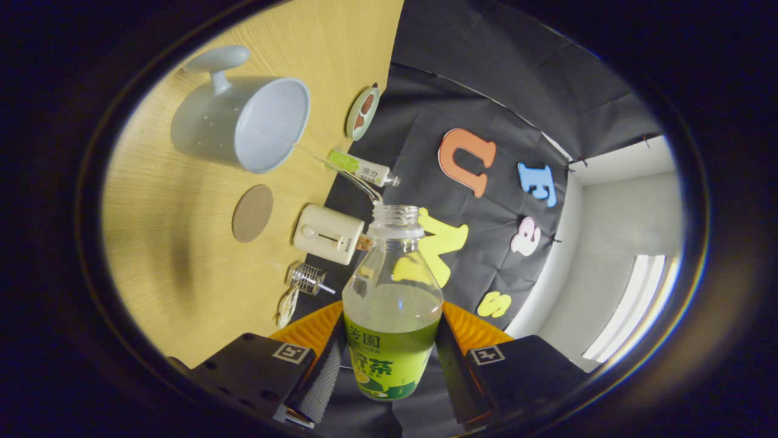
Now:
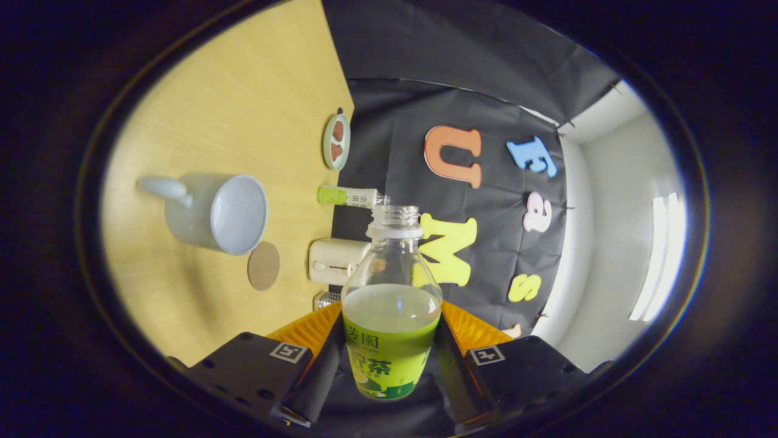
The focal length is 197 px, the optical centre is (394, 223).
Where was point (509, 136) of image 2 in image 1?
[522, 157]
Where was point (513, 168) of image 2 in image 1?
[517, 188]
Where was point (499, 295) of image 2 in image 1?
[470, 306]
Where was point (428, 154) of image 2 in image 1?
[442, 152]
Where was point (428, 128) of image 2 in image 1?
[449, 128]
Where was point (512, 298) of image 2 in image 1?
[480, 312]
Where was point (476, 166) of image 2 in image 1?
[484, 177]
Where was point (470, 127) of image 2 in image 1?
[489, 138]
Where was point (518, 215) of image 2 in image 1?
[509, 234]
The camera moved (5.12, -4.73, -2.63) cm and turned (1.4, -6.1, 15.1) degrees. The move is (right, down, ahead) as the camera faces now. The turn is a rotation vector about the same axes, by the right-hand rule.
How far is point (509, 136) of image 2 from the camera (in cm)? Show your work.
In image 1: (522, 157)
Lens distortion: too large to triangulate
Depth by eye ≈ 84.7 cm
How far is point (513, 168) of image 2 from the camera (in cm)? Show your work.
In image 1: (517, 188)
Lens distortion: too large to triangulate
Depth by eye ≈ 87.1 cm
